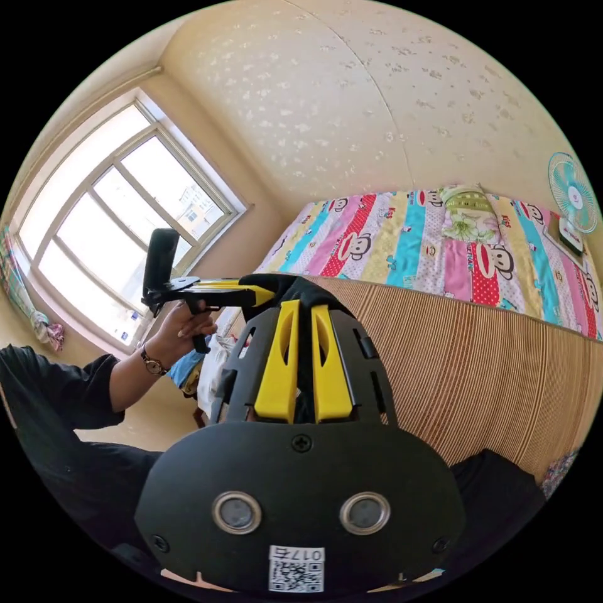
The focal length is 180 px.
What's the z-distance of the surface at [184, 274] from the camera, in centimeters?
129 centimeters.
